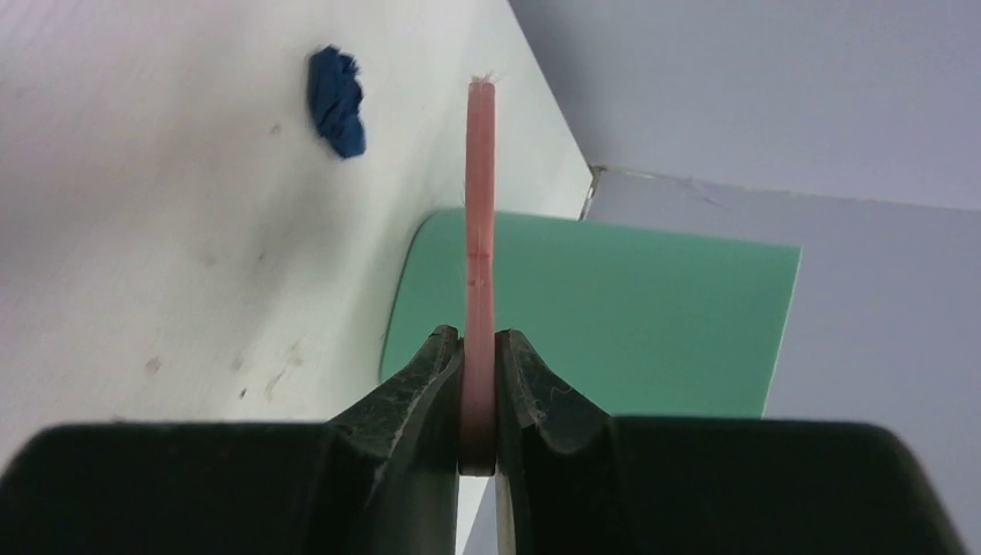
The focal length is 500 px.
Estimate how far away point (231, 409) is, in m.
0.284
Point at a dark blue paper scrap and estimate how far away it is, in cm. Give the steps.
Position in the image: (337, 101)
Edges: (331, 45), (339, 156)
Size in the image = sqrt((339 - 331)^2 + (156 - 45)^2) = 111 px
Physical size ≈ 6.2 cm
Distance = focal length * physical size / size in the image = 500 * 6.2 / 111 = 27.9 cm
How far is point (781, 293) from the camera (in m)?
0.258
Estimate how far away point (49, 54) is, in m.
0.185
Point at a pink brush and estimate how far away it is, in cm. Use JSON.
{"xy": [479, 231], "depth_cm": 16.5}
